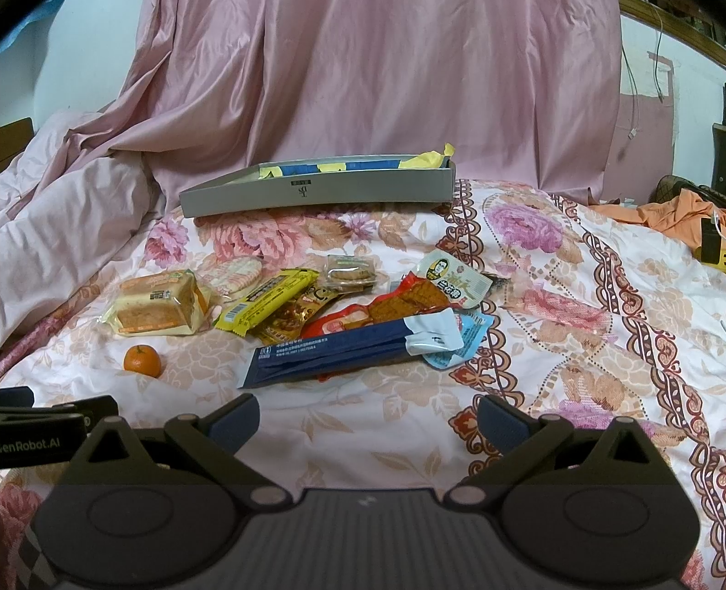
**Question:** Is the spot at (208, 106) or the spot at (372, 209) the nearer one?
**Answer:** the spot at (372, 209)

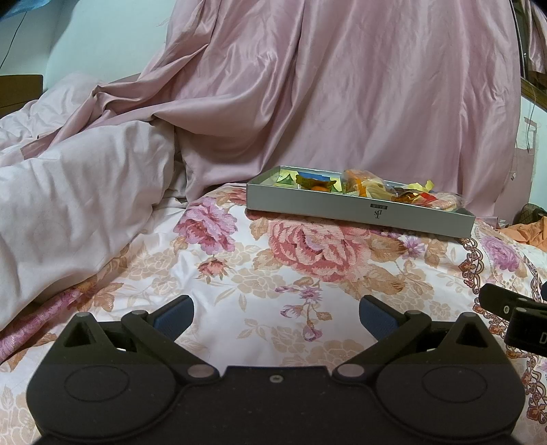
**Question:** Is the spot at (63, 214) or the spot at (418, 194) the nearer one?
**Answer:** the spot at (63, 214)

